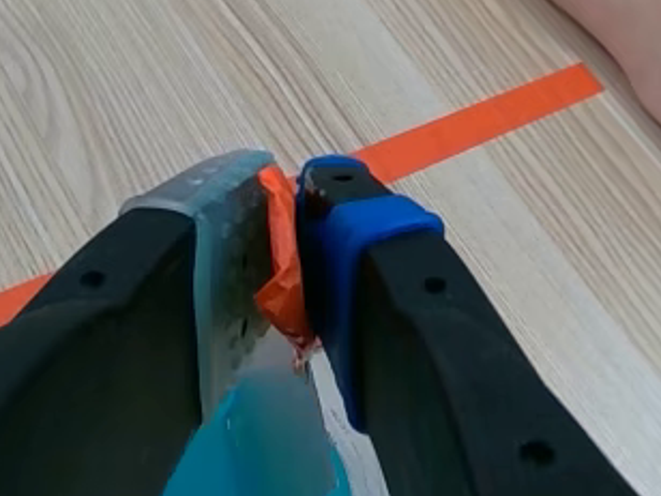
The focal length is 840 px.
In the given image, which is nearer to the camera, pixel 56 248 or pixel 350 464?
pixel 350 464

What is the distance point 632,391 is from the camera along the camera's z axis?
1.096ft

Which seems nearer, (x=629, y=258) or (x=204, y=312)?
(x=204, y=312)

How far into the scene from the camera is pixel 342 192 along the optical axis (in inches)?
4.41

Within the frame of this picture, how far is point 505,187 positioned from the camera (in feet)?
1.216

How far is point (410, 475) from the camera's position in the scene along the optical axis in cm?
8.8

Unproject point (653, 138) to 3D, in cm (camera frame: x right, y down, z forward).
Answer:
(15.9, -5.4, 40.4)

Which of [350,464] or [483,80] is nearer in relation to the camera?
[350,464]

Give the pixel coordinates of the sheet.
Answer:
(265, 447)

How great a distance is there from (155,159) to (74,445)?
26.9 centimetres

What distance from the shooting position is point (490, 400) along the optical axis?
72 millimetres

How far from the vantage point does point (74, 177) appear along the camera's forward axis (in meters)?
0.329

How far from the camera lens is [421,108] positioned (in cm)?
38.2

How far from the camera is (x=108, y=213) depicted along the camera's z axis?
32.5 centimetres

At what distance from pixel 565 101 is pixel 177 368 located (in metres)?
0.341

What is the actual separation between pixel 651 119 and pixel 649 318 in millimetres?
114

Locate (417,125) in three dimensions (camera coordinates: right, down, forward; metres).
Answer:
(0.039, -0.056, 0.377)
